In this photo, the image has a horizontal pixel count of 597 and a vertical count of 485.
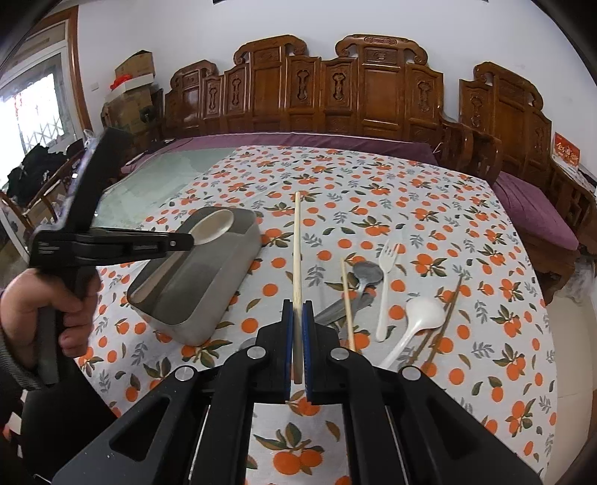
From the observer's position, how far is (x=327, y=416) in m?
0.180

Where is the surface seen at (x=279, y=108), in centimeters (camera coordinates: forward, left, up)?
(123.5, 10.9, 90.1)

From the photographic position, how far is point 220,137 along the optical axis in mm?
1373

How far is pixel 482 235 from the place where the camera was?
0.344m

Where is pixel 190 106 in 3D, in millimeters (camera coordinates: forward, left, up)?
(1442, 861, 1181)

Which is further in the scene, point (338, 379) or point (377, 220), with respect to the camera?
point (377, 220)

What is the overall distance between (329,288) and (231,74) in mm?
1665

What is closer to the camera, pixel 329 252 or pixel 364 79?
pixel 329 252

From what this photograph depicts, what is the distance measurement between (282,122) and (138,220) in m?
1.126

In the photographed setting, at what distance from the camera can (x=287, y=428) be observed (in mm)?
173

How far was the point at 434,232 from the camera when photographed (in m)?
0.358

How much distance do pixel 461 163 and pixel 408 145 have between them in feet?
1.571

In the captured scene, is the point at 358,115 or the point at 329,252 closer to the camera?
the point at 329,252

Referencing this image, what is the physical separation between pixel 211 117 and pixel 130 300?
5.473 ft

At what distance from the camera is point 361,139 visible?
1.074 m

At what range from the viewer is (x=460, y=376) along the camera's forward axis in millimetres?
182

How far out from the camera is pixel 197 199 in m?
0.500

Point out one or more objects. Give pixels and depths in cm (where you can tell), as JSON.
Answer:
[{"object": "orange-patterned cloth", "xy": [373, 186], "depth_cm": 48.2}, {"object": "white fork", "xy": [386, 283], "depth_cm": 29.0}, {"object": "pale wooden chopstick", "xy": [297, 246]}, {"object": "tray", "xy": [224, 291], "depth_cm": 27.0}, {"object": "white spoon", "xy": [419, 317], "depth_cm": 22.8}, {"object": "metal spoon", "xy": [367, 274], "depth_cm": 29.9}]
